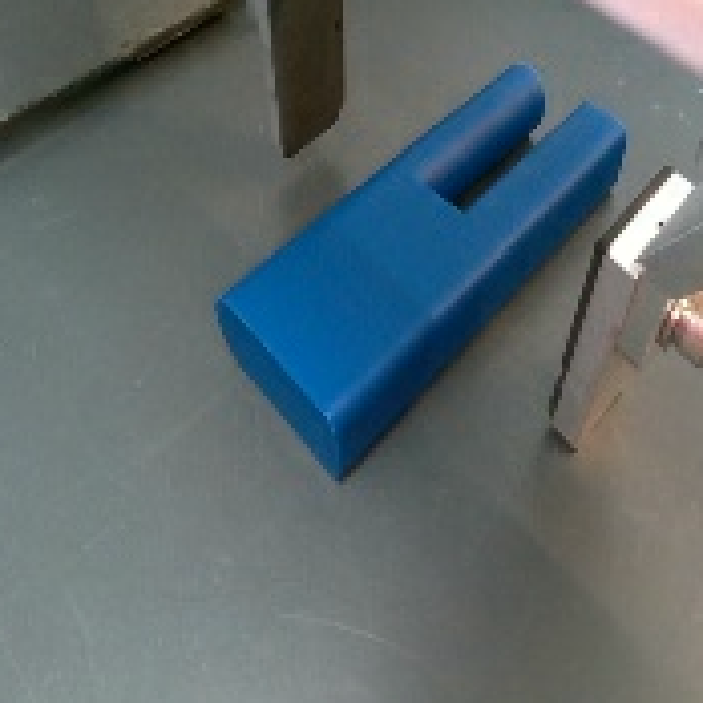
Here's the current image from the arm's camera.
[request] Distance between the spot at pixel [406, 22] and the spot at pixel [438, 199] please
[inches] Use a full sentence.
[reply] Going straight from the spot at pixel [406, 22] to the spot at pixel [438, 199] covers 3.7 inches.
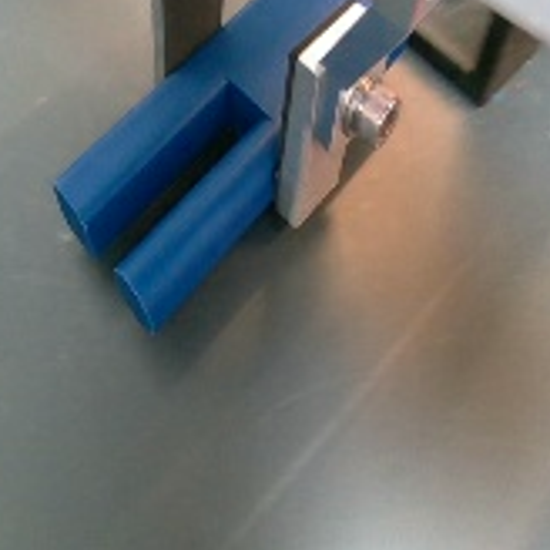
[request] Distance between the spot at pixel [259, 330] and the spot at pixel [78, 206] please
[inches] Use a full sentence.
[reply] Going straight from the spot at pixel [259, 330] to the spot at pixel [78, 206] covers 2.0 inches.
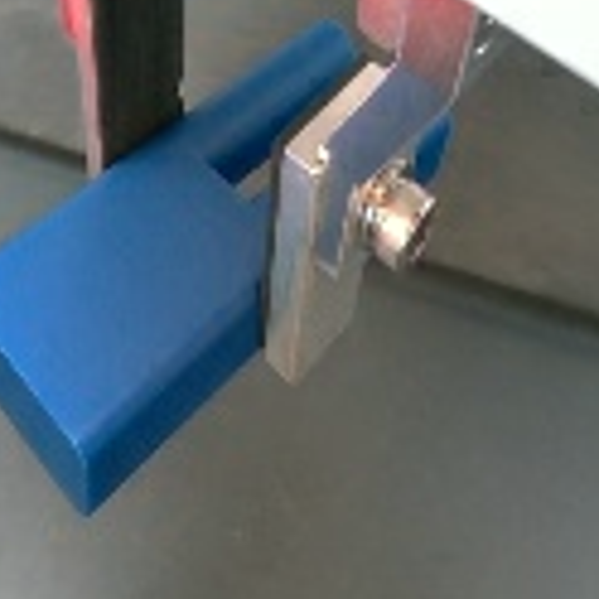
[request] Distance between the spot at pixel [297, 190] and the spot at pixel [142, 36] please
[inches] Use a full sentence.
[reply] Going straight from the spot at pixel [297, 190] to the spot at pixel [142, 36] covers 1.8 inches.
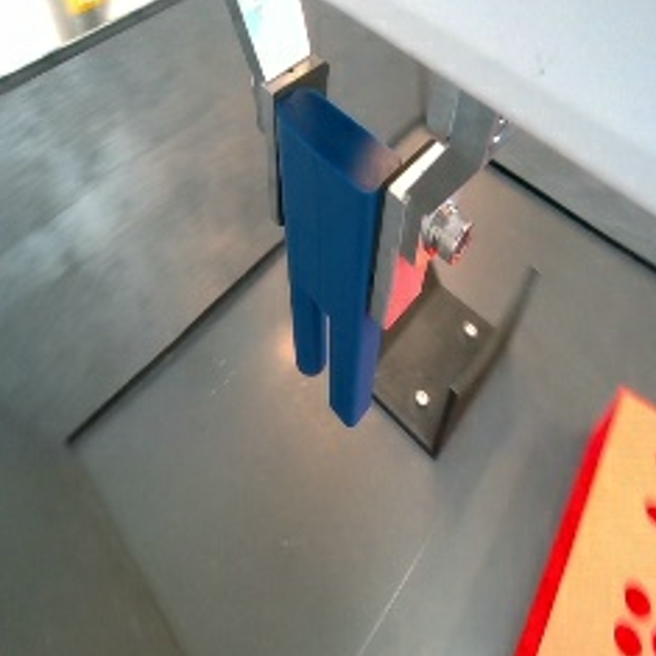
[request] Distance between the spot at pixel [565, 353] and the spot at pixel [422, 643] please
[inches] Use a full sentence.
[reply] Going straight from the spot at pixel [565, 353] to the spot at pixel [422, 643] covers 9.4 inches.
